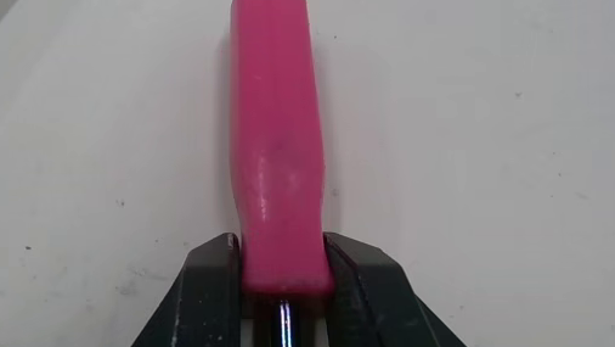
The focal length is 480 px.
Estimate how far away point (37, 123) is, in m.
0.120
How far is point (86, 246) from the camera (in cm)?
10.3
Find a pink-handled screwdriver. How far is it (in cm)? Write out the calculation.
Pixel: (275, 134)
Edges: (242, 242), (322, 237)
Apparent size = √((322 − 242)² + (242 − 237)²) = 80 px
Real size ≈ 1.5 cm
Depth = focal length × real size ÷ apparent size = 480 × 1.5 ÷ 80 = 9.0 cm
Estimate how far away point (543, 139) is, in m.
0.122
